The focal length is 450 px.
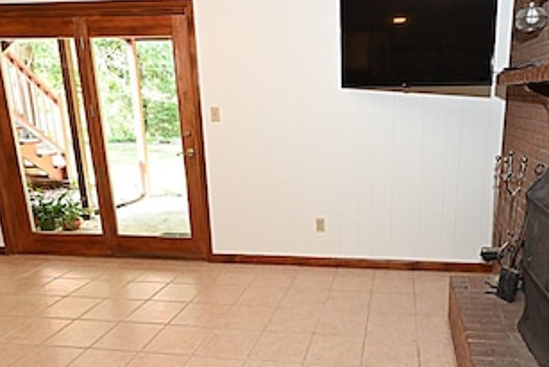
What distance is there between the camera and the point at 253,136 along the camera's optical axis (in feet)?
12.1

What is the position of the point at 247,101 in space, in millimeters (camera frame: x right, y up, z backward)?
(-163, 626, -3626)

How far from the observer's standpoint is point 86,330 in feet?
9.67

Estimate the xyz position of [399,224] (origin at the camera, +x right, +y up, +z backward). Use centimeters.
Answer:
(102, -33, -347)

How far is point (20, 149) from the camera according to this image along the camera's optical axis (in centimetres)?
436

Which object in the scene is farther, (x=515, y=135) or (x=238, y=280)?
(x=238, y=280)

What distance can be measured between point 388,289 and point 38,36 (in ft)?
11.1

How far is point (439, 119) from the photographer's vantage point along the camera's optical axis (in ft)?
10.6

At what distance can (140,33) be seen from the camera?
3.80 metres

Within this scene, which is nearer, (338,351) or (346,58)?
(338,351)

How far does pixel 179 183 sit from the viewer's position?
158 inches

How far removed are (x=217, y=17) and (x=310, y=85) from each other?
0.85 metres

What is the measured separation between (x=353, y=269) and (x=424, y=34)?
74.0 inches

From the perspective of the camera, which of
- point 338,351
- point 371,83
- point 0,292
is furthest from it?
point 0,292

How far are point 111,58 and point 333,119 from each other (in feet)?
6.07

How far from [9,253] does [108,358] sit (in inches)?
93.1

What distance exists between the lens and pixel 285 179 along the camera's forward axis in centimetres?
368

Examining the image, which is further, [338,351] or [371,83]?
[371,83]

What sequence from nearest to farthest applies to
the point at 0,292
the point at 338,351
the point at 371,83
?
the point at 338,351 < the point at 371,83 < the point at 0,292

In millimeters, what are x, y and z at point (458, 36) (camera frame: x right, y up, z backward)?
(1036, 810, -2414)

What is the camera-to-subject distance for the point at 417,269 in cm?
348

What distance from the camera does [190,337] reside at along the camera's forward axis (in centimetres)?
275

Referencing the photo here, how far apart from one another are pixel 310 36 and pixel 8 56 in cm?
251
